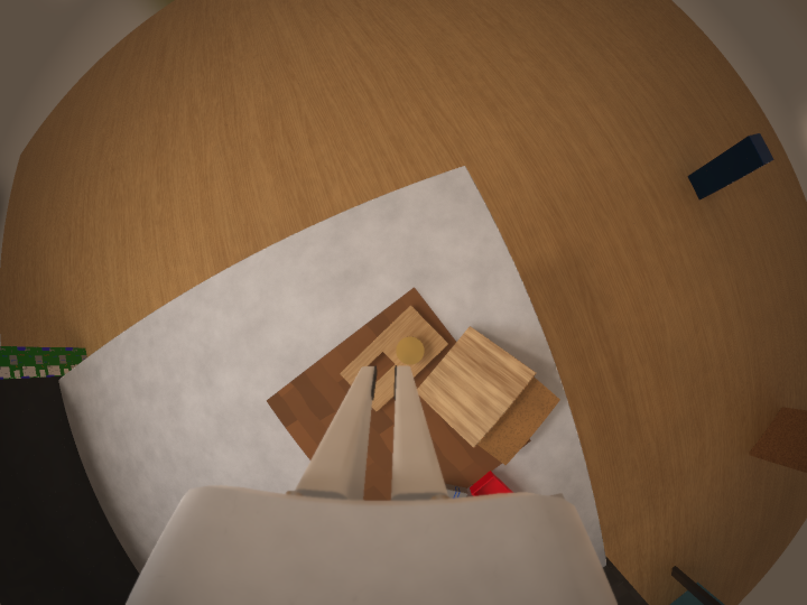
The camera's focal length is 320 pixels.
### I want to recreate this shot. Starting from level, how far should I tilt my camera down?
84 degrees.

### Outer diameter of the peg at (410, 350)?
4 cm.

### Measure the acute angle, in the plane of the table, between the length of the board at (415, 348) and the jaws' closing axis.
43 degrees.

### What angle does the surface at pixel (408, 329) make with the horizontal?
1 degree.

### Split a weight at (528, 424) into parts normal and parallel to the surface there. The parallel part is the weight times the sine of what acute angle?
0 degrees.

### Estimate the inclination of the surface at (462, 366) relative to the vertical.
54 degrees.

